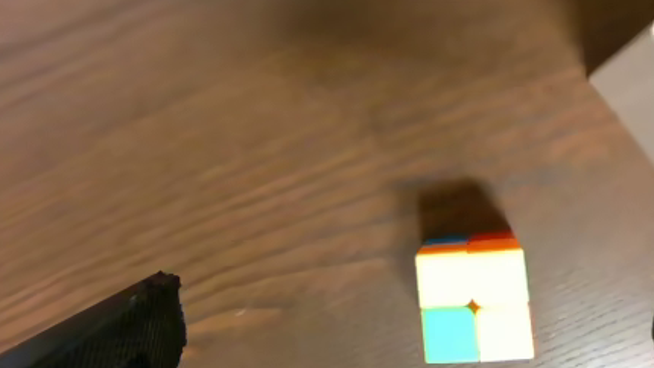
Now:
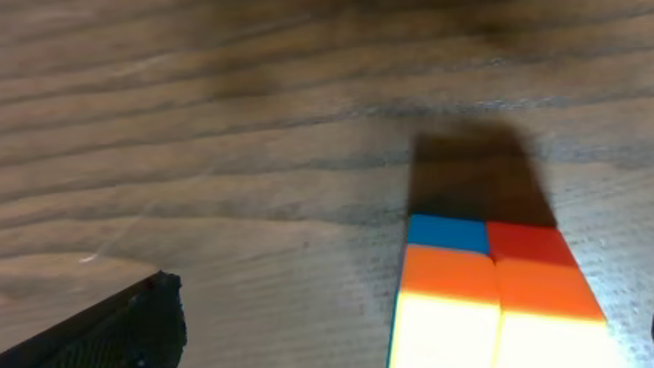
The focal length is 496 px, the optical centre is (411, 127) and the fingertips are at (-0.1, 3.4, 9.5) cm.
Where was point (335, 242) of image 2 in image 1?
[385, 270]
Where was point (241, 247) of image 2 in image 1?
[331, 284]
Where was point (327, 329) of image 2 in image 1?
[389, 331]
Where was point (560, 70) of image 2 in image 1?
[488, 141]
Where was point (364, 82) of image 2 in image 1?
[385, 171]
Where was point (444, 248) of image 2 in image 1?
[441, 245]
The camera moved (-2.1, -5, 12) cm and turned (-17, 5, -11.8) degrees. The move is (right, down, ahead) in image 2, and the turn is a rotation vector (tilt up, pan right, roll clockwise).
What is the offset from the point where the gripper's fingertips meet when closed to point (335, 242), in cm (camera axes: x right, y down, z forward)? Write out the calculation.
Match in image 1: (385, 270)
Lens distortion: small
With the camera's turn undone = (385, 270) rotated by (17, -5, 11.8) degrees = (330, 108)
Shift in y = 108 - 242 = -134 px
Pixels from centre = 108 - 127 = -19 px
Depth = (focal length · move down - pixels from centre · move ahead) / shift = (496 · (-5) - (-19) · 12) / (-134) = (-2480 - (-228)) / (-134) = -2252 / (-134) = 16.8 cm
Right of the camera = (x - centre x) · depth / focal length = (335 - 411) · 16.8 / 496 = -2.6 cm
Down from the camera = (y - centre y) · depth / focal length = (242 - 127) · 16.8 / 496 = 3.9 cm
Offset = (right, down, depth) - fingertips = (-2.6, 3.9, 16.8) - (-0.1, 3.4, 9.5) = (-2.5, 0.5, 7.3) cm
Between the fingers? no
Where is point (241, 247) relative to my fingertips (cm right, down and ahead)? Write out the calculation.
Match in image 1: (331, 284)
Lens distortion: small
With the camera's turn undone = (331, 284) rotated by (17, -5, 11.8) degrees = (275, 111)
Shift in y = 111 - 247 = -136 px
Pixels from centre = 111 - 127 = -16 px
Depth = (focal length · move down - pixels from centre · move ahead) / shift = (496 · (-5) - (-16) · 12) / (-136) = (-2480 - (-192)) / (-136) = -2288 / (-136) = 16.8 cm
Right of the camera = (x - centre x) · depth / focal length = (241 - 411) · 16.8 / 496 = -5.8 cm
Down from the camera = (y - centre y) · depth / focal length = (247 - 127) · 16.8 / 496 = 4.1 cm
Offset = (right, down, depth) - fingertips = (-5.8, 4.1, 16.8) - (-0.1, 3.4, 9.5) = (-5.7, 0.7, 7.3) cm
Between the fingers? no
